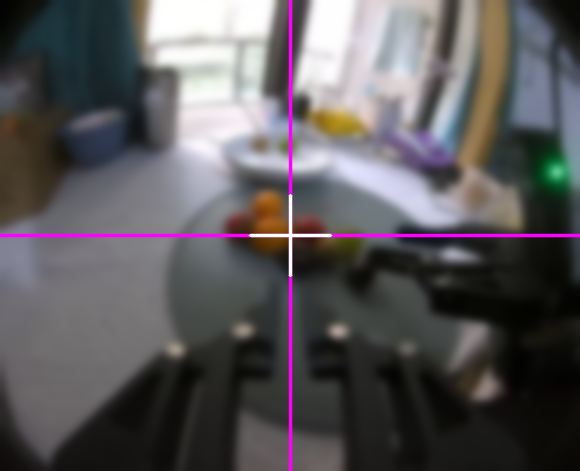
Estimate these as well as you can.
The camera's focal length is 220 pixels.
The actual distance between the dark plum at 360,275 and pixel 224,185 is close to 0.208 meters.
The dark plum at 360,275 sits 0.178 meters from the camera.
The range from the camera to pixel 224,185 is 0.287 meters.
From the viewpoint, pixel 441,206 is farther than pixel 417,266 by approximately 0.217 meters.
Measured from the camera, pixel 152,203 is 0.237 meters away.
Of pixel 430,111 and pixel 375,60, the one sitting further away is pixel 375,60.
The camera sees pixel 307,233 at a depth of 0.203 meters.
